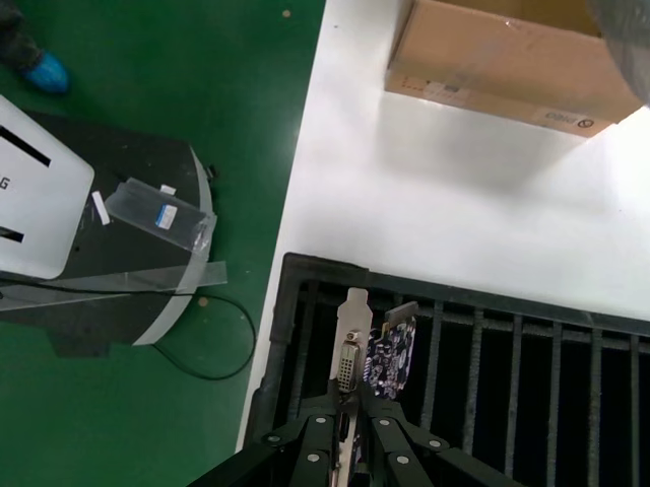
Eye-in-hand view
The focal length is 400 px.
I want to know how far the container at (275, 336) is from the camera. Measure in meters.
about 0.327 m

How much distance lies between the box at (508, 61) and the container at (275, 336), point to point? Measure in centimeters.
about 39.3 cm

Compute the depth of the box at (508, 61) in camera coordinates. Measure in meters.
about 0.445 m

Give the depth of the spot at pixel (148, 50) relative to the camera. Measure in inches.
about 52.2 in

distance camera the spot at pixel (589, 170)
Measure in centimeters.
about 55.0 cm

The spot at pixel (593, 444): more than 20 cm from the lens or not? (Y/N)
Y

